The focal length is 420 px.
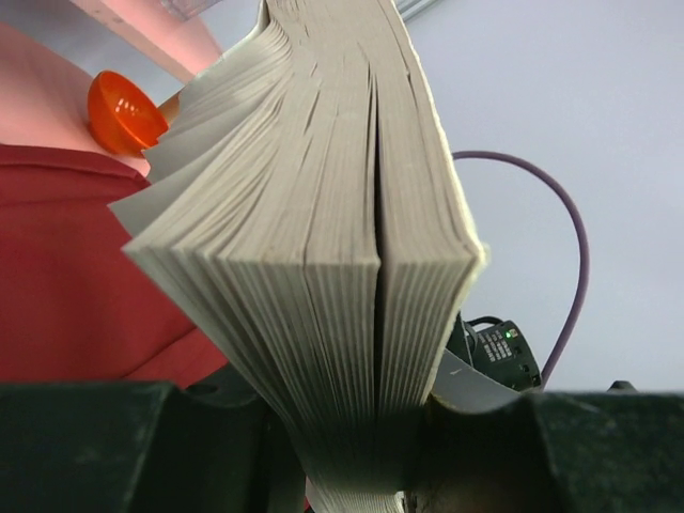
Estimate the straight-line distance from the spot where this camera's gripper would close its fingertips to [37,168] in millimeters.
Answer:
310

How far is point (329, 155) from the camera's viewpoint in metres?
0.067

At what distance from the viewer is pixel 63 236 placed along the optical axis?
0.321 meters

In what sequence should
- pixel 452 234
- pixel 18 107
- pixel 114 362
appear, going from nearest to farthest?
pixel 452 234
pixel 114 362
pixel 18 107

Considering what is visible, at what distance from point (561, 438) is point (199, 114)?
8.8 cm

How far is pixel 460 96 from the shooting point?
762 mm

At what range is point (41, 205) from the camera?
311mm

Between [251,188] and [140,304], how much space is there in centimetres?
35.1

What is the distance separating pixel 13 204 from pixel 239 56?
29.4 centimetres

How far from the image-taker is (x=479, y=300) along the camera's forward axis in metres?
0.748

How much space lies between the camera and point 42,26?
49.7cm

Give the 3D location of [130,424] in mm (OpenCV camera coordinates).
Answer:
(-17, 13, 32)

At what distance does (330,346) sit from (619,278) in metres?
0.794

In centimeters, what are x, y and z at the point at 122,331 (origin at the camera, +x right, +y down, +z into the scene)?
(-18.2, 6.0, 33.4)

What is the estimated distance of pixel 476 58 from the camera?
0.756 meters

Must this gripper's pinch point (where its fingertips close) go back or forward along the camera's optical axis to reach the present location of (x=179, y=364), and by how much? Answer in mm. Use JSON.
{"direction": "forward", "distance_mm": 206}

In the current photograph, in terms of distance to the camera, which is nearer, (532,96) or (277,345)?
(277,345)

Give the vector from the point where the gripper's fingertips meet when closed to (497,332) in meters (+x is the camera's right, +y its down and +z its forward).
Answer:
(0.117, 0.041, 0.179)

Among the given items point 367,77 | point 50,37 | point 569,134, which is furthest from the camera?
point 569,134

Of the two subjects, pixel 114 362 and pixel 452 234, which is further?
pixel 114 362

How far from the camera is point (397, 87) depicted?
0.248ft

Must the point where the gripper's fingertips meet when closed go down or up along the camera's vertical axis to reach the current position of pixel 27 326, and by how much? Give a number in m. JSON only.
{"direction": "down", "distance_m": 0.027}

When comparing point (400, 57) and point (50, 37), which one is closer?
point (400, 57)

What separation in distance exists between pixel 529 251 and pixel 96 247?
658mm

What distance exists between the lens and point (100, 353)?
0.307 metres

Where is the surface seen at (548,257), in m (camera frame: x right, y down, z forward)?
(0.353, 0.000, 0.728)

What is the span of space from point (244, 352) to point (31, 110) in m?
0.503
